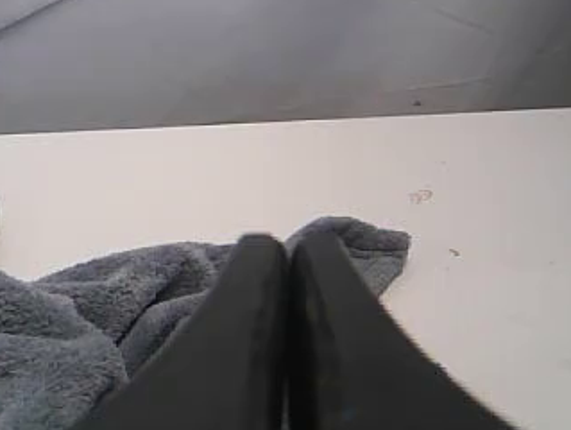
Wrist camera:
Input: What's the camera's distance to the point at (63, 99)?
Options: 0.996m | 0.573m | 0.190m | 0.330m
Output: 0.996m
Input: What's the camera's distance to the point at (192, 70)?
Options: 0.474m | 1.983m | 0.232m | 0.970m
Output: 0.970m
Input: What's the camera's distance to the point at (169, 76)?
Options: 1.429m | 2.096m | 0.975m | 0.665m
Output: 0.975m
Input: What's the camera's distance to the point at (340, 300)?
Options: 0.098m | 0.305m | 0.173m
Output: 0.098m
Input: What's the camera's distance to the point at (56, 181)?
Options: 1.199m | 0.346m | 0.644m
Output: 0.644m
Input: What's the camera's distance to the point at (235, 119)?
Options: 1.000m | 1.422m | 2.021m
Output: 1.000m
